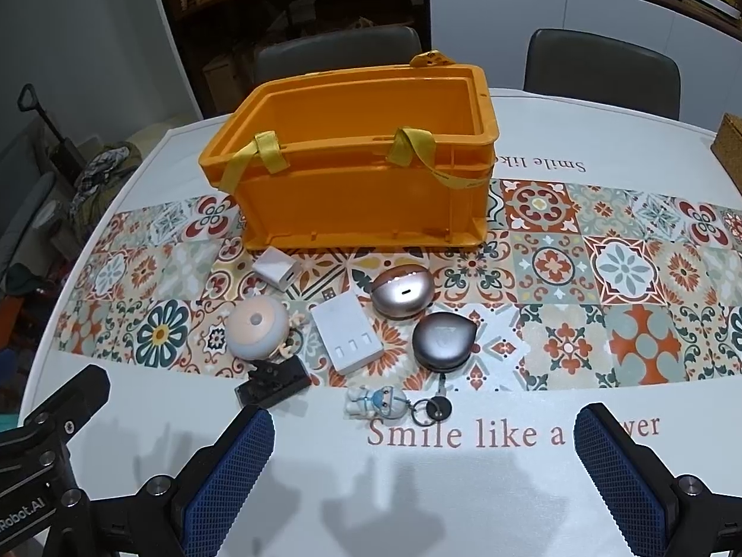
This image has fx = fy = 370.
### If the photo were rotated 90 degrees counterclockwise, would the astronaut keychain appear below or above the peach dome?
above

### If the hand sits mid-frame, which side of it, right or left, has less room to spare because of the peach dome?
left

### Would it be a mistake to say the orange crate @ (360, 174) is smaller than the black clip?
yes

